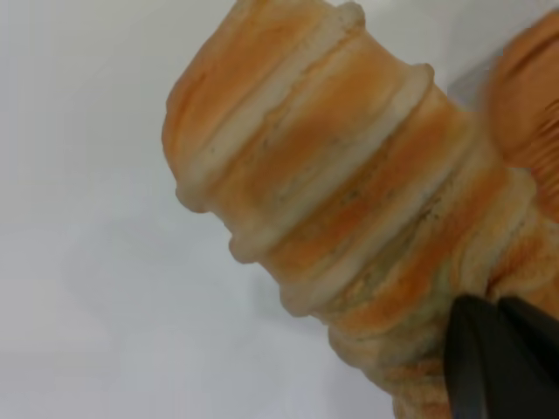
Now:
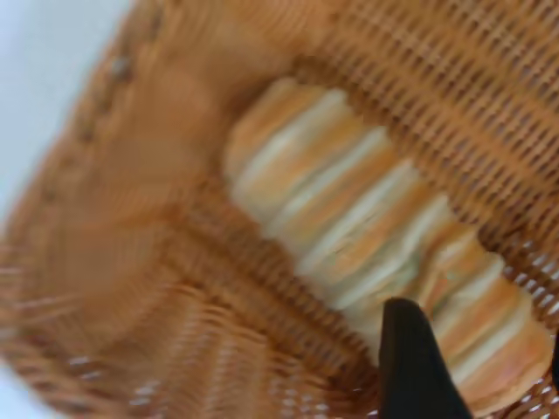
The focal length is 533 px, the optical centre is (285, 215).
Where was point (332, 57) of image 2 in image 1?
out of view
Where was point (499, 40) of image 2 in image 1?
out of view
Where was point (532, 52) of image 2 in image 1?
out of view
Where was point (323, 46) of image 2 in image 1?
out of view
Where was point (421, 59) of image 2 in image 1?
out of view
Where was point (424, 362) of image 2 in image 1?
on the gripper
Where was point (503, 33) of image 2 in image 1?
out of view
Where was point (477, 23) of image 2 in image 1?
out of view
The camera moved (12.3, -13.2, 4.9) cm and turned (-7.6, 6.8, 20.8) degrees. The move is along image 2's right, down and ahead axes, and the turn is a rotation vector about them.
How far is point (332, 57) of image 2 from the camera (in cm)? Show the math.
Match in image 1: out of view, so can't triangulate
Depth by eye ≈ 24.2 cm
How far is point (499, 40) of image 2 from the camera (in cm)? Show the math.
Match in image 1: out of view, so can't triangulate
Depth by eye ≈ 23.9 cm
